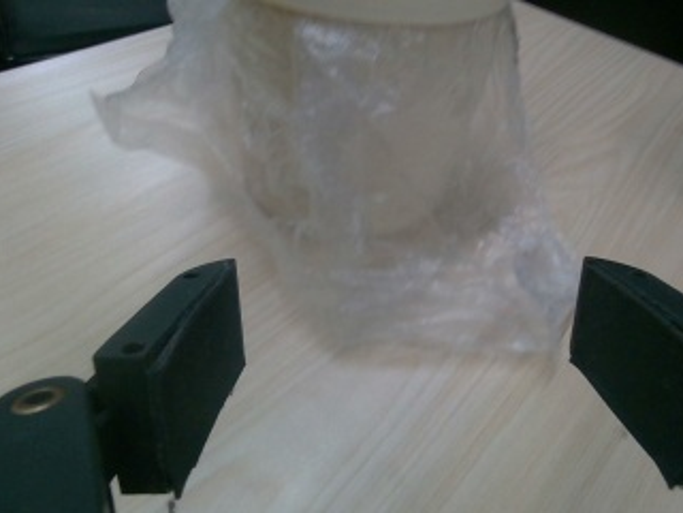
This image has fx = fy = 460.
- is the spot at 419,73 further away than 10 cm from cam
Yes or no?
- Yes.
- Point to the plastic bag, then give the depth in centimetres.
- 370,214, 21 cm
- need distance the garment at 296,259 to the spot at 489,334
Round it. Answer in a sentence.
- I'd need a view that shows the garment, and this one doesn't.
